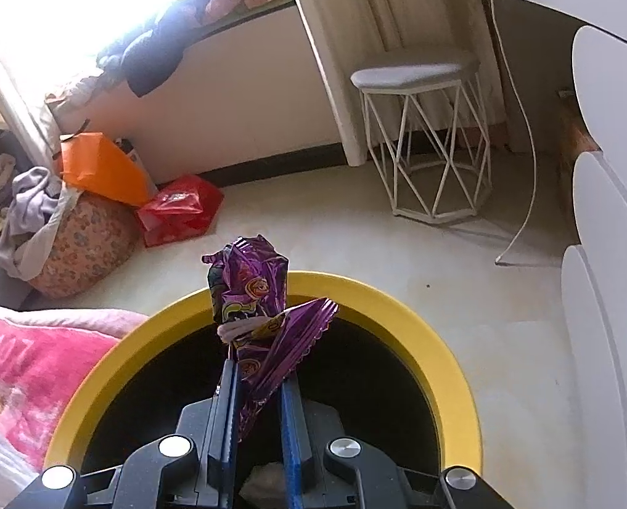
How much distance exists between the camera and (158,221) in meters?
1.438

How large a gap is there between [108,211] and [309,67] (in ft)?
3.202

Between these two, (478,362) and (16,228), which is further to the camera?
(16,228)

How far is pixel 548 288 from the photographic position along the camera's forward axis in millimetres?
766

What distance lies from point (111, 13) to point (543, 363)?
6.777ft

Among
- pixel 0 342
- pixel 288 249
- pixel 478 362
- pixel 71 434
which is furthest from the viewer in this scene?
pixel 288 249

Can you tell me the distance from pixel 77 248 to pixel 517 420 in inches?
60.46

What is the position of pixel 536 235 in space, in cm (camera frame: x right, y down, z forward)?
(60.5, -6.1, 89.5)

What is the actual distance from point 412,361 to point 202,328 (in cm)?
16.0

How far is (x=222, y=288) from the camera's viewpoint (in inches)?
4.91

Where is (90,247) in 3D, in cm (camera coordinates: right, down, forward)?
(-88.8, -4.1, 133.4)

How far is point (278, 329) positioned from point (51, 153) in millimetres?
1958

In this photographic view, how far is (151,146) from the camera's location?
1.542 meters

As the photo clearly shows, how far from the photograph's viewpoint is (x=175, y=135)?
4.900 feet

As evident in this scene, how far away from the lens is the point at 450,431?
0.501 feet

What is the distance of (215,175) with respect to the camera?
1.615 m

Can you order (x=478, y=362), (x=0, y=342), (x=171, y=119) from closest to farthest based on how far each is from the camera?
(x=0, y=342), (x=478, y=362), (x=171, y=119)

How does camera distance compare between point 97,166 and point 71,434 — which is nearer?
point 71,434

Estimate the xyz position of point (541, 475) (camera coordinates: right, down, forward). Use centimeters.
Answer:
(41.3, 36.3, 48.3)

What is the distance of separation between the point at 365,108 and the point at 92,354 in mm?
882

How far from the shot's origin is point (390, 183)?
1.184 meters

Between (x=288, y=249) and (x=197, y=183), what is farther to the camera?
(x=197, y=183)

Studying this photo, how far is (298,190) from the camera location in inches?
56.37
